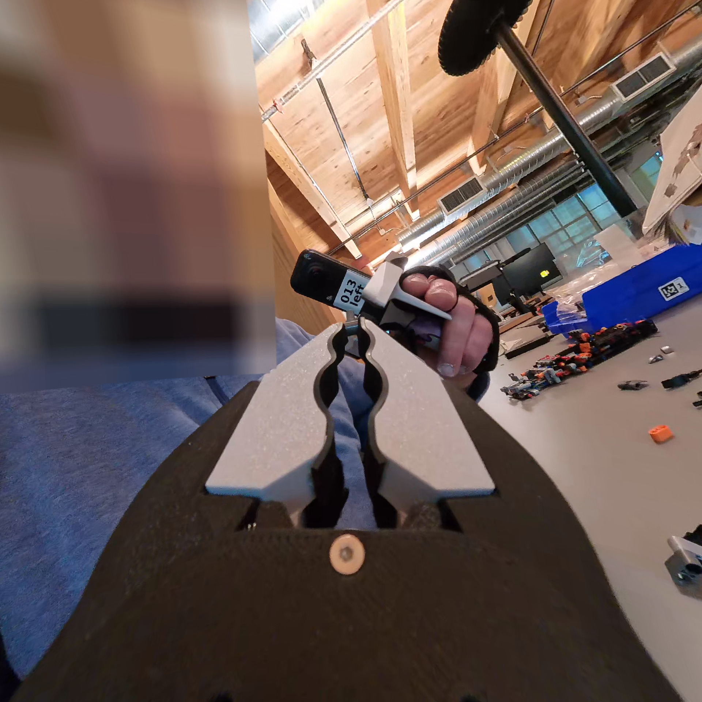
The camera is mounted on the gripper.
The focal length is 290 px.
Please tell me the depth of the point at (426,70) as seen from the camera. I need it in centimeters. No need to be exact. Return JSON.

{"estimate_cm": 310}

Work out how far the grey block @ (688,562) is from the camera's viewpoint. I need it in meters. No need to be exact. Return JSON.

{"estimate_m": 0.14}

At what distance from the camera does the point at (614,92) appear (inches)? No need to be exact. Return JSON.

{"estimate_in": 163}

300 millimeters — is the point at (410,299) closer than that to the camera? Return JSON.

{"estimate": true}

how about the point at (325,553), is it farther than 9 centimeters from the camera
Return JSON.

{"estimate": false}

